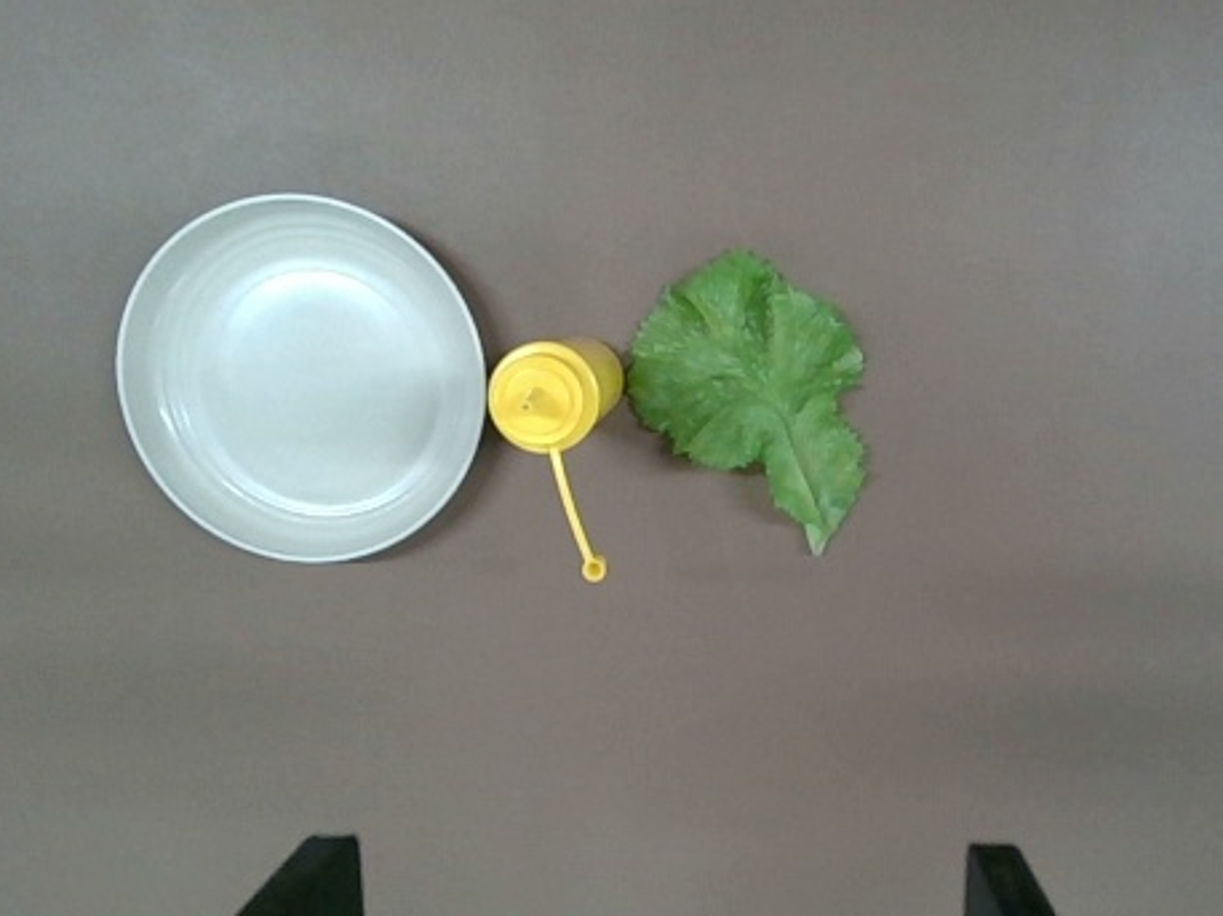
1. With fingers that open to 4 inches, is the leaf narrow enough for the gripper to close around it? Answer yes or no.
No
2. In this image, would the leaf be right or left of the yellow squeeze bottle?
Right
